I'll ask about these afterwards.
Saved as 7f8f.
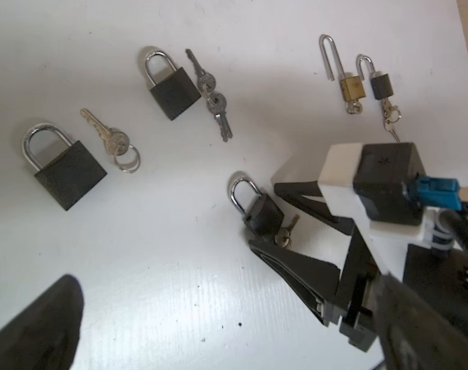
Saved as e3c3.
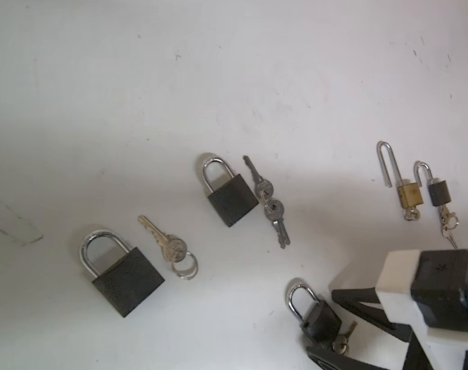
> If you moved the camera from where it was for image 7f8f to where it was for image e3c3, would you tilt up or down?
up
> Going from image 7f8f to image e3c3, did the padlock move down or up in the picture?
down
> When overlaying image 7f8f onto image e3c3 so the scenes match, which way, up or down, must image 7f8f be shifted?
down
